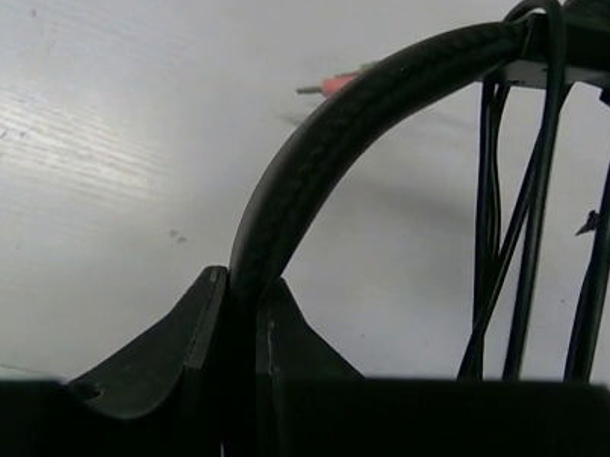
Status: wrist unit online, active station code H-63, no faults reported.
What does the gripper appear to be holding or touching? A curved black band
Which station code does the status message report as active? The active station code is H-63.
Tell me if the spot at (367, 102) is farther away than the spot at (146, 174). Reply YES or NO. NO
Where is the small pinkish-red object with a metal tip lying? It is lying on the pale surface, partly hidden behind the curved black band.
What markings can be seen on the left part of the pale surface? Small dark specks and faint streaks
